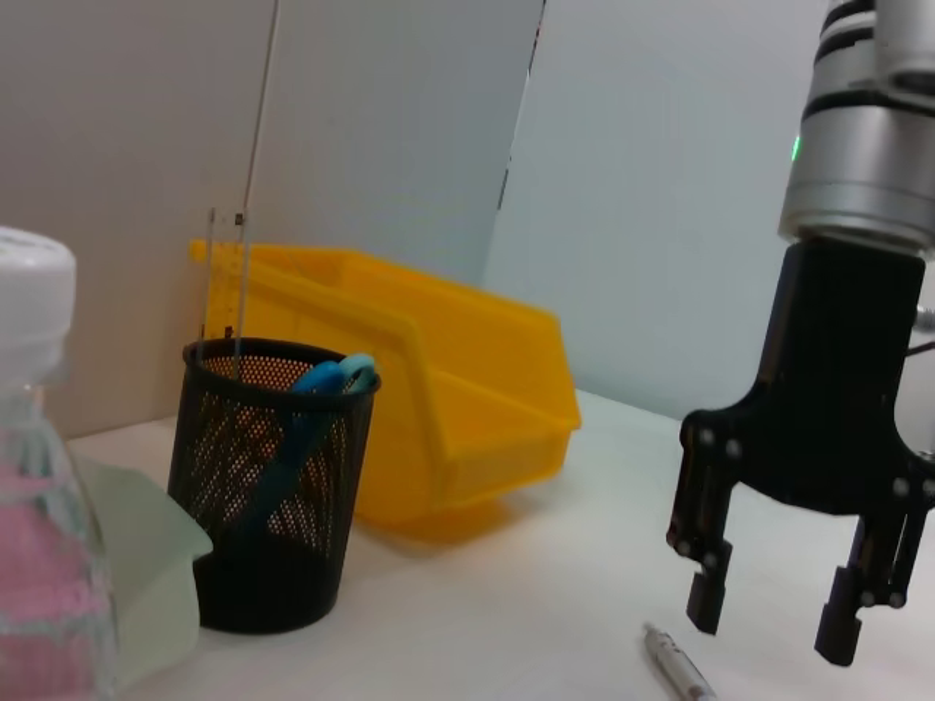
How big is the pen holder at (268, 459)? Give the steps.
Physical size ≈ 12.9 cm
Edge pixels: (251, 632), (284, 343)
Size in pixels = √((284 − 251)² + (632 − 343)²) = 291 px
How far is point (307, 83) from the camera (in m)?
0.619
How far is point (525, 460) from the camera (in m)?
0.511
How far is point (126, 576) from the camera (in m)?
0.320
